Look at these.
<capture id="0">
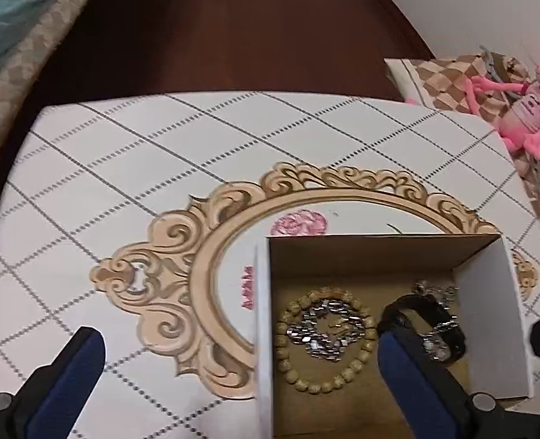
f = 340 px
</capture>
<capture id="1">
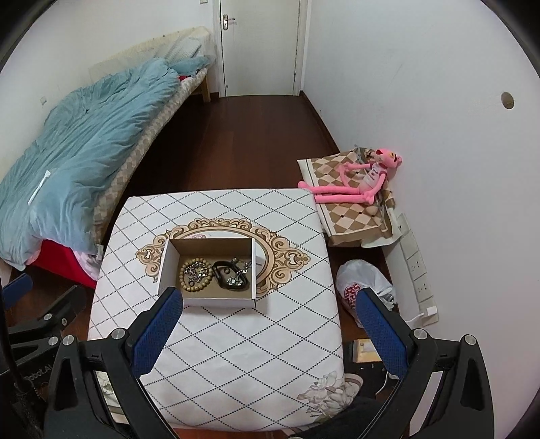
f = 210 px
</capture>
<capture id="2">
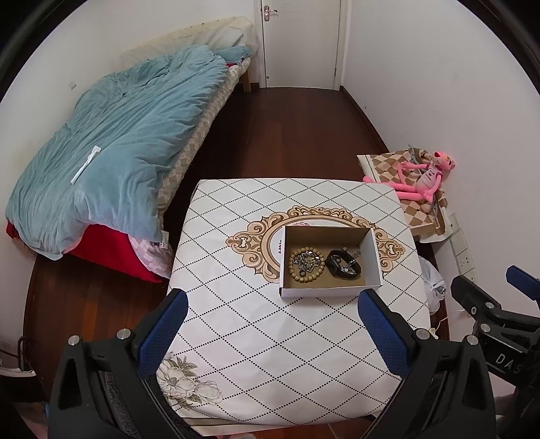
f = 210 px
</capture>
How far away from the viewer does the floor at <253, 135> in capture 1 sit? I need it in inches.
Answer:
Approx. 60.1 inches
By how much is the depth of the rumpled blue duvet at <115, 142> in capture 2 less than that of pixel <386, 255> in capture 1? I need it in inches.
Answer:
15.8 inches
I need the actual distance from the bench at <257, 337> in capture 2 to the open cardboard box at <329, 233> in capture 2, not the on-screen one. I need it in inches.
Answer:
Approx. 9.6 inches
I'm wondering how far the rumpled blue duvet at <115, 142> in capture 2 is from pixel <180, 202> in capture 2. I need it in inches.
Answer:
Approx. 26.8 inches
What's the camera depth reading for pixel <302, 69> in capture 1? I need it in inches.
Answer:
Approx. 69.9 inches
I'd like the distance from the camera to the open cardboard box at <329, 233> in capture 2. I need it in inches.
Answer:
Approx. 15.6 inches
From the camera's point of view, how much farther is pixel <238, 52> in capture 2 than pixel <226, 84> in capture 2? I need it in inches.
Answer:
Approx. 10.1 inches
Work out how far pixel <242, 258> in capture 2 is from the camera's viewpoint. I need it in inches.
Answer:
Approx. 16.9 inches
